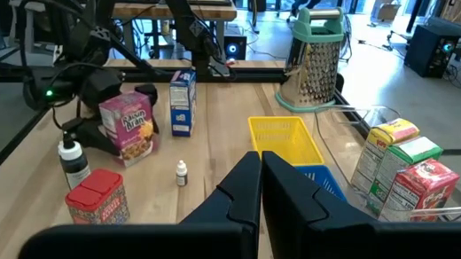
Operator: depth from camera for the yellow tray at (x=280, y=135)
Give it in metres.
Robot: 0.604
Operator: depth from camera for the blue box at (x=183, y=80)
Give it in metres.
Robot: 0.575
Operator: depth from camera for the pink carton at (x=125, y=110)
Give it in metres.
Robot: 0.484
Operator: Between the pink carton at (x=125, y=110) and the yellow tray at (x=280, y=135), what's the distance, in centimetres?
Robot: 30.8
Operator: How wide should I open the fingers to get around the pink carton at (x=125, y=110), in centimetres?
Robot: 8.2
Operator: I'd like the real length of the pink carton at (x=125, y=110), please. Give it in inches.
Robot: 4.9
